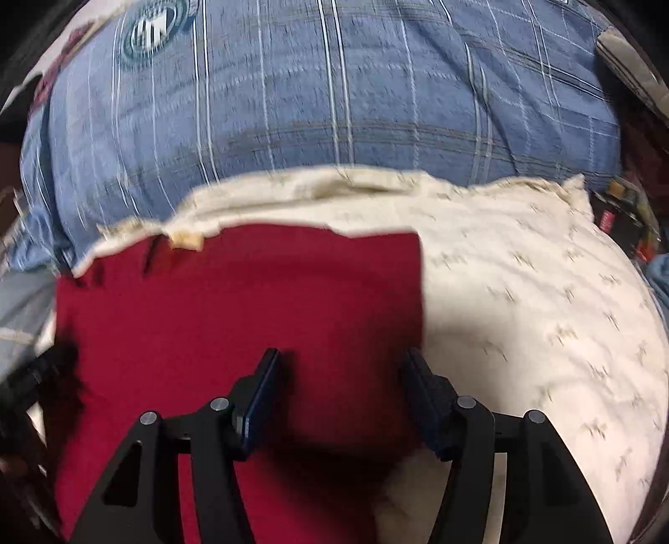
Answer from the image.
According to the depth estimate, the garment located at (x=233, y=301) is 151 mm from the camera.
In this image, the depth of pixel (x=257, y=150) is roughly 239 mm.
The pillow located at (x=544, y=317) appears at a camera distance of 136 mm.
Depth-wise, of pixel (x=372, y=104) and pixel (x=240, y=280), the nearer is pixel (x=240, y=280).
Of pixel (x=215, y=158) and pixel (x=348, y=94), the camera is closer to pixel (x=348, y=94).
